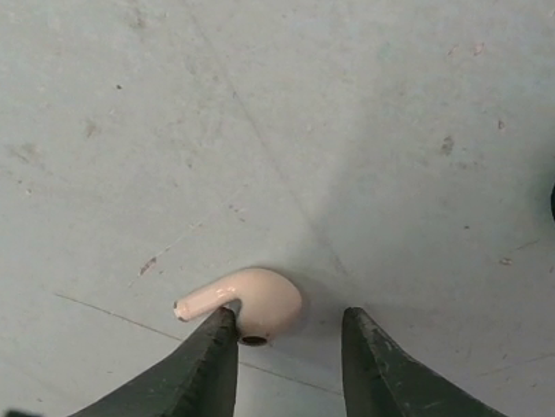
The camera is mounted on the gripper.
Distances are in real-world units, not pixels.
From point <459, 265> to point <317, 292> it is 4 centimeters.
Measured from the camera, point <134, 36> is 12 centimeters away.
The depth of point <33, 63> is 13 centimeters.
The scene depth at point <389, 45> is 12 centimeters.
